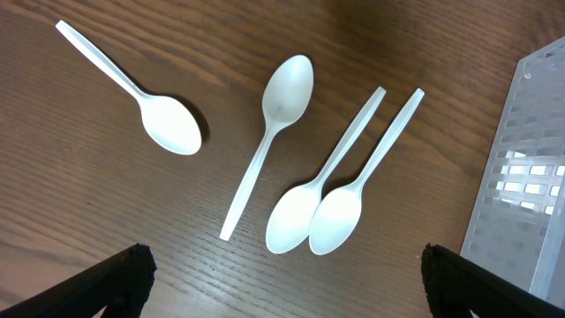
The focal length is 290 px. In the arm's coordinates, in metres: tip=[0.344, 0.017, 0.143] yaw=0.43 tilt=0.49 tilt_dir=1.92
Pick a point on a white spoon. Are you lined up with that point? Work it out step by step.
White spoon: at (338, 212)
Spot straight below the gripper: (275, 206)
Gap right in the picture ~ 0.053 m
Gap up in the picture ~ -0.005 m
Picture right, in the arm's axes = (cos(yaw), sin(yaw)) = (cos(0.43), sin(0.43)) = (0.909, 0.417)
Picture up, in the arm's axes = (-sin(yaw), cos(yaw)) = (-0.417, 0.909)
Move = gap right * picture right + gap up * picture up = 0.053 * (0.909, 0.417) + (-0.005) * (-0.417, 0.909) = (0.050, 0.018) m
Target = tip + move = (0.344, 0.017) + (0.050, 0.018) = (0.394, 0.035) m
Length of the move = sqrt(0.050**2 + 0.018**2) = 0.053 m
Lined up (within 0.02 m)? 0.053 >= 0.02, so no
